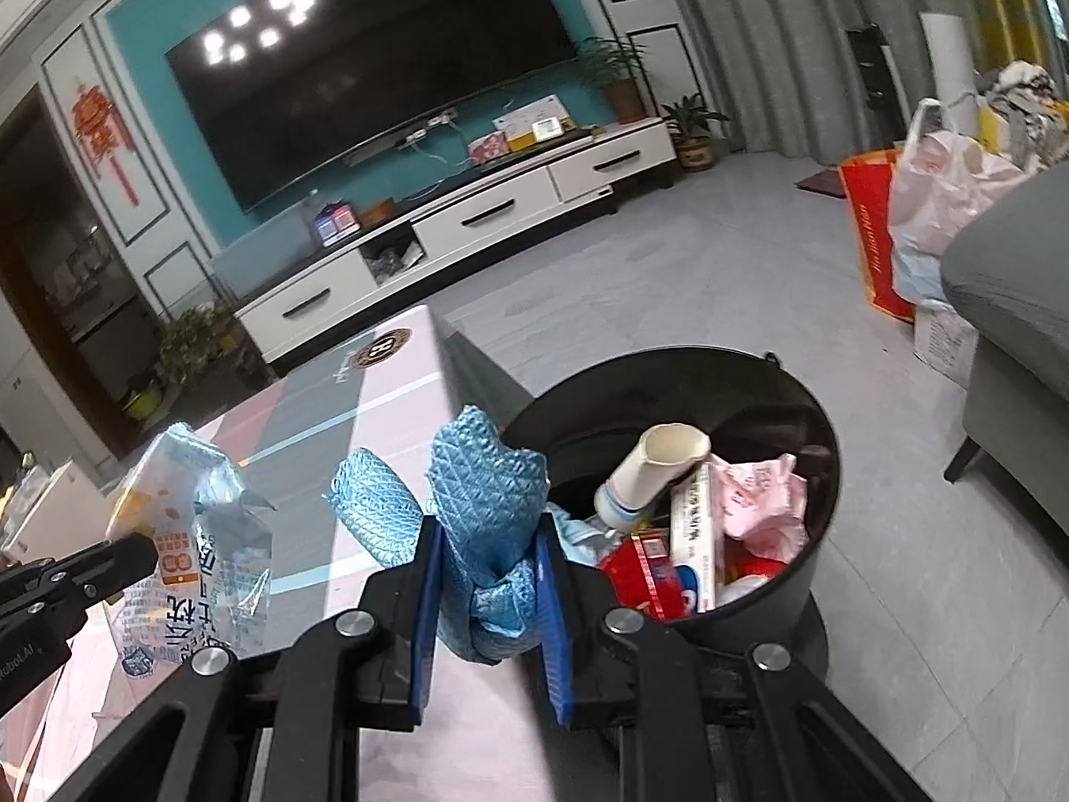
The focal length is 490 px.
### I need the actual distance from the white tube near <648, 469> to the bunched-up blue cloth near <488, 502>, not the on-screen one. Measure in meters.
0.242 meters.

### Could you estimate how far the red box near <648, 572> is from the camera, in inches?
10.4 inches.

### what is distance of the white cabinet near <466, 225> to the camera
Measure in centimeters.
189.7 centimeters.

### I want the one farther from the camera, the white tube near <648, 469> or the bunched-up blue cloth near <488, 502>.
The white tube.

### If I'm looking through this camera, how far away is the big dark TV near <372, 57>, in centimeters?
166.6 centimeters.

